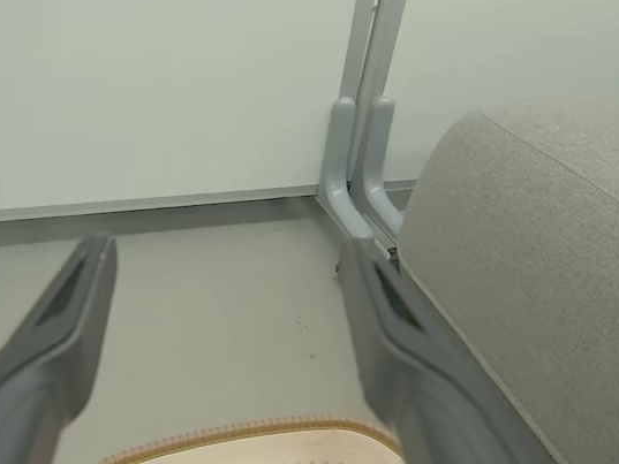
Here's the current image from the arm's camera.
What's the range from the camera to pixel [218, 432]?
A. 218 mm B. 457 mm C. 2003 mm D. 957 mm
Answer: B
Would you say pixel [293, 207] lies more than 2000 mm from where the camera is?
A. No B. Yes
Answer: A
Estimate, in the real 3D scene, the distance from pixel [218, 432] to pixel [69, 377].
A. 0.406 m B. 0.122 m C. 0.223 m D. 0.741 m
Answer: A
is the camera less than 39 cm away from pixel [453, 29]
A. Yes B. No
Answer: B
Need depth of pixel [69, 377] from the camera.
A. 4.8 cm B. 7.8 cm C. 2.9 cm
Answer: B
